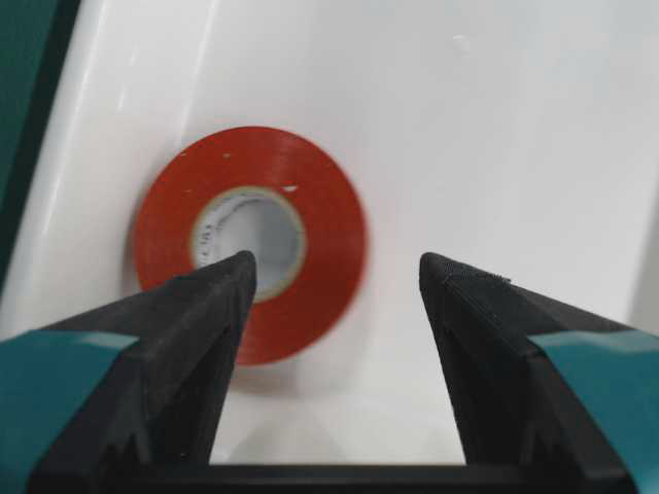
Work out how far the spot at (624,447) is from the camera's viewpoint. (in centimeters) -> Around 8.7 centimeters.
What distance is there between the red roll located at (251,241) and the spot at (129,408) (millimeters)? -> Around 122 millimeters.
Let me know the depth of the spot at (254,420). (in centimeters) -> Around 21.4 centimeters.
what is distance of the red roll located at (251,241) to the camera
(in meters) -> Around 0.211 meters.
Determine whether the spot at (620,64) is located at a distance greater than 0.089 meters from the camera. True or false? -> True.
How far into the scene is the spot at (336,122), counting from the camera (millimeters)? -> Around 214 millimeters.
